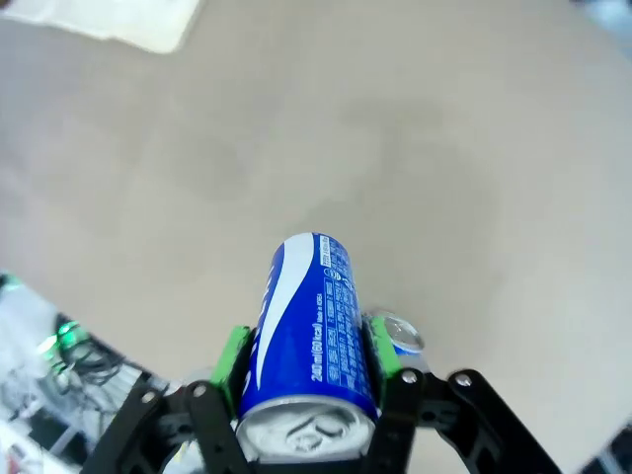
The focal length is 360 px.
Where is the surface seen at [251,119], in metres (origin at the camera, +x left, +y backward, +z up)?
(0.057, -0.299, 0.109)

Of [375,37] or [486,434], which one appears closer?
[486,434]

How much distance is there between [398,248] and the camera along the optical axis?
1.060ft

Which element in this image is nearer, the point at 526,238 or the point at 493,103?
the point at 493,103

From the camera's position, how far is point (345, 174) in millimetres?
307

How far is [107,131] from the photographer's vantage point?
31.0 centimetres

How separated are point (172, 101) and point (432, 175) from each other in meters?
0.247

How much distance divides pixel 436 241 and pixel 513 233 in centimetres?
7.8

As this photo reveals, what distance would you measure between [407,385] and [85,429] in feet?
2.790

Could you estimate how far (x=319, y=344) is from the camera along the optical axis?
11.8cm

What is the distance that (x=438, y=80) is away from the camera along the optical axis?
0.275 metres

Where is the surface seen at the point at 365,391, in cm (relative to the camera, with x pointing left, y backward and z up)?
(-1.6, -10.8, -4.7)

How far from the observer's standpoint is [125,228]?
1.114 ft

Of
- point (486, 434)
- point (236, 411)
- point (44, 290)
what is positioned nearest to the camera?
point (486, 434)

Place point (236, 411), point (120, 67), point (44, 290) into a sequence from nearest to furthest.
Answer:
point (236, 411)
point (120, 67)
point (44, 290)

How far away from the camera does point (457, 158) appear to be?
0.294 metres

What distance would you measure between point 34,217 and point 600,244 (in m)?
0.660

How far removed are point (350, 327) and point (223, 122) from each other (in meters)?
0.238

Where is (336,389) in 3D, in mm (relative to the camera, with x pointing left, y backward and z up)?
(-6, -100, -43)

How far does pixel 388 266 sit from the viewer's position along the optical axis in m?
0.329

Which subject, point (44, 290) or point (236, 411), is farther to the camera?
point (44, 290)

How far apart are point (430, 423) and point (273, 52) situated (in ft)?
0.971

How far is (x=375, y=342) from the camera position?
129mm
